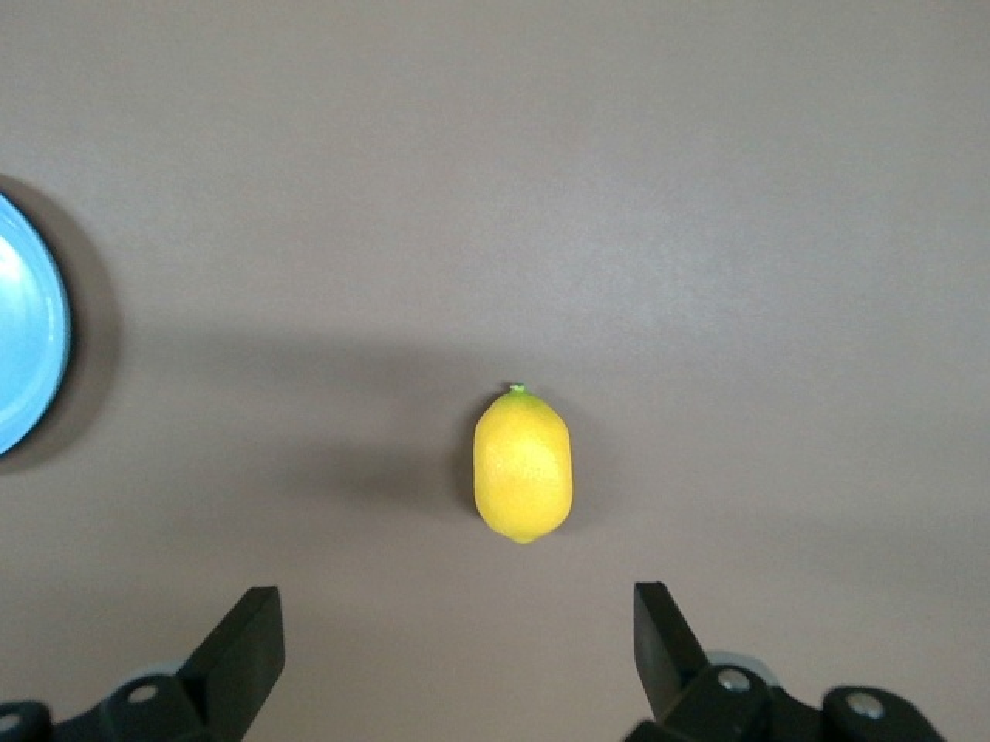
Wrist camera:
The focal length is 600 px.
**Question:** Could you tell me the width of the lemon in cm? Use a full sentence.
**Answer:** The lemon is approximately 5.7 centimetres in width.

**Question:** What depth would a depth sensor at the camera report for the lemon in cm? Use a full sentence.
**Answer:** The lemon is at a depth of 33.1 centimetres.

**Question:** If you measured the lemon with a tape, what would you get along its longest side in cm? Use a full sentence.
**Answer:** In the real world, the longest dimension of the lemon is about 9.5 centimetres.

